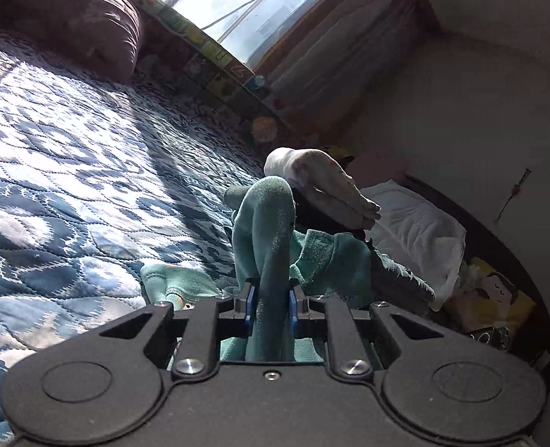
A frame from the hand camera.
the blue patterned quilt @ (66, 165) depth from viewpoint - 26.9 centimeters
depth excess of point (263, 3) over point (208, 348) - 120.0 centimeters
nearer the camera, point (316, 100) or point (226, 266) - Point (226, 266)
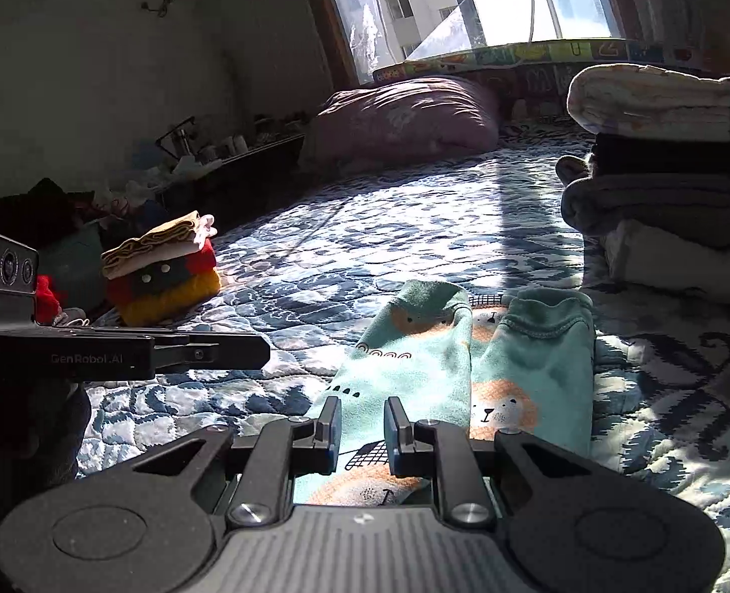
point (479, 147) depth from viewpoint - 110.0 centimeters
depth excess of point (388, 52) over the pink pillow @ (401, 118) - 40.8 centimeters
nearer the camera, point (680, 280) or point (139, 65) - Point (680, 280)
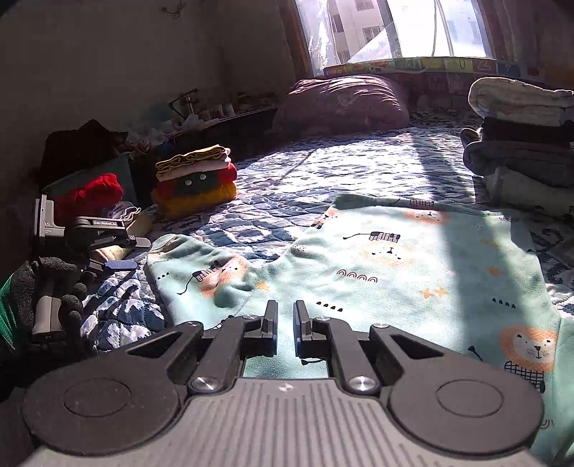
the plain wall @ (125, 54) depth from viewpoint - 128.0 centimeters
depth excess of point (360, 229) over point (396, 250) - 5.8 centimeters
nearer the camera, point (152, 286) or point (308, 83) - Point (152, 286)
